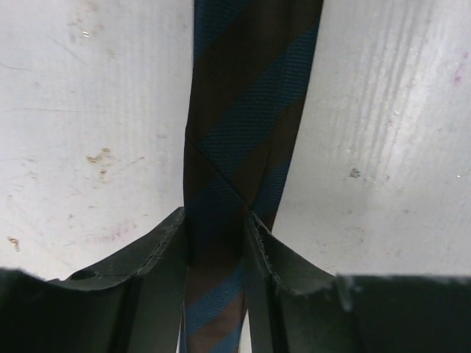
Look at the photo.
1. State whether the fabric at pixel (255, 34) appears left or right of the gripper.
Right
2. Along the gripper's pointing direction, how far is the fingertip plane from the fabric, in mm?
34 millimeters
